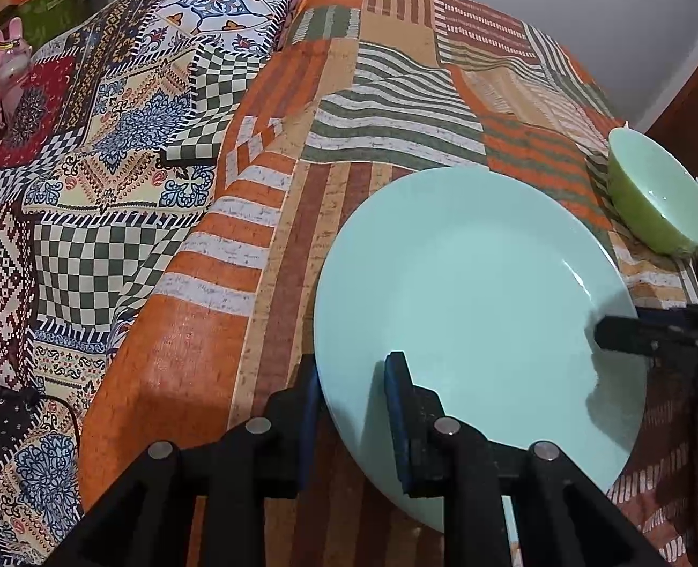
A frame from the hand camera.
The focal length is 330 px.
### What's the depth of the pale mint plate at (474,309) in this frame?
14.2 cm.

### Which one's further back, point (575,43) or point (153,112)?
Point (575,43).

### Could you tell me how far apart the pale mint plate at (474,309) and point (475,79) really are?
32.9 cm.

### depth of point (599,327)
13.7 cm.

